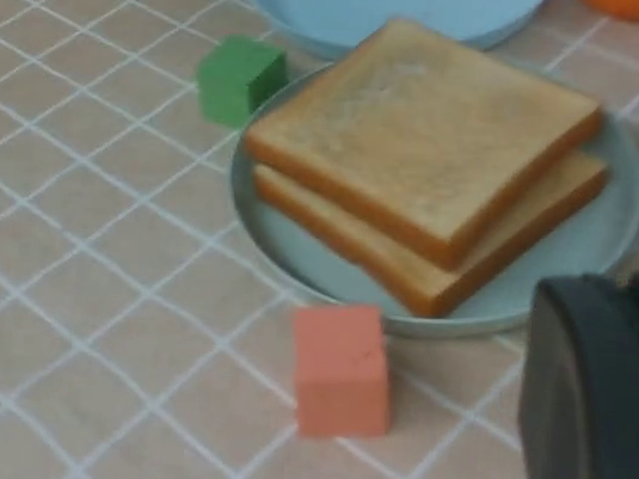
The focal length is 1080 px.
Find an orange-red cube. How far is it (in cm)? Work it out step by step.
Pixel: (340, 343)
Edge pixels: (340, 306), (343, 436)
Apparent size = sqrt((343 - 340)**2 + (436 - 306)**2) = 130 px
Actual size ~ 4.9 cm
Distance from the camera = focal length * actual size / apparent size = 1080 * 4.9 / 130 = 40.7 cm
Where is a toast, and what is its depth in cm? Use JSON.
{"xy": [421, 134], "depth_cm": 48.4}
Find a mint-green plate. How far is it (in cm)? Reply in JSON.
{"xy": [584, 247], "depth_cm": 47.5}
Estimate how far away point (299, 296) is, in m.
0.478
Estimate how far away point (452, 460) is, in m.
0.407
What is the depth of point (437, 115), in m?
0.492
